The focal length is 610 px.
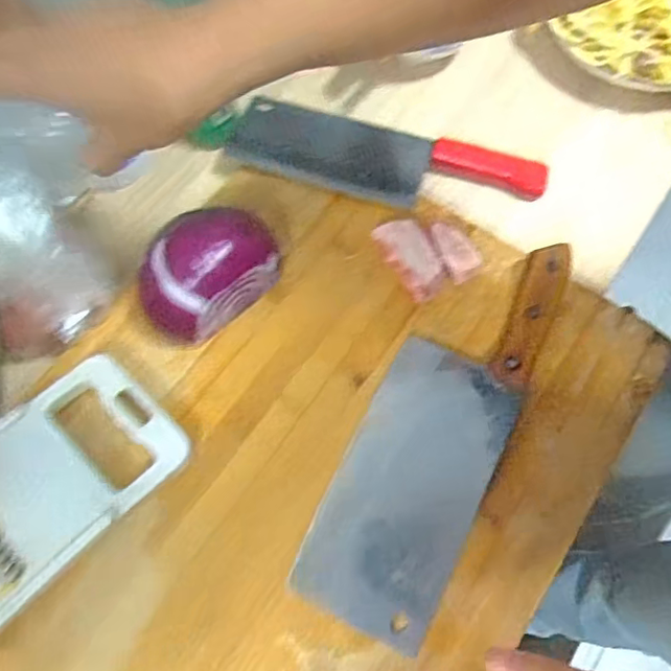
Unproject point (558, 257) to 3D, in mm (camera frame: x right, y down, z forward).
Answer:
(162, -57, 447)

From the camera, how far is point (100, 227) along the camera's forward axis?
50.3 cm

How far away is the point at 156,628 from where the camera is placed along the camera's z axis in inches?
14.83

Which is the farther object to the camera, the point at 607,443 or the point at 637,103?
the point at 637,103

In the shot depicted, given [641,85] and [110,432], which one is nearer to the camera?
[110,432]

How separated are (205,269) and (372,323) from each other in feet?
0.418

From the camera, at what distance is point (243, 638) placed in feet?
1.224

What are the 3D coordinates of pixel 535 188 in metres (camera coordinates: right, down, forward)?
(0.167, -0.123, 0.513)

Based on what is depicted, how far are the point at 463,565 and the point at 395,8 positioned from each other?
32.0 cm

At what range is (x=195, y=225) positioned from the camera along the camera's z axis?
1.396 ft

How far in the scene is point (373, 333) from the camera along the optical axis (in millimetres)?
453

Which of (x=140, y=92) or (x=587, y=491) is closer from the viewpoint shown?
(x=140, y=92)

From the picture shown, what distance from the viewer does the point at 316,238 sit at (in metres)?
0.485

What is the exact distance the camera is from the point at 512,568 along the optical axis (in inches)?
15.46

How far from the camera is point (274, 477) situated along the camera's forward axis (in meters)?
0.416

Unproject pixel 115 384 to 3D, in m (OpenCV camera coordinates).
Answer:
(-0.152, 0.034, 0.424)

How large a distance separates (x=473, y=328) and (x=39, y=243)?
0.959ft

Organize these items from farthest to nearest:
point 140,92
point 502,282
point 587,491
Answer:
1. point 502,282
2. point 587,491
3. point 140,92

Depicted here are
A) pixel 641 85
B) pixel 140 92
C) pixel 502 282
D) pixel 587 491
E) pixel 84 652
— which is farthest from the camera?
pixel 641 85

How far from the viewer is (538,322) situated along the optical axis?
432 millimetres

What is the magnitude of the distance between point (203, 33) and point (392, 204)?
10.48 inches

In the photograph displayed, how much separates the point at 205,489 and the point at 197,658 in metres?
0.099

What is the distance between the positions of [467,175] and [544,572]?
31.4cm
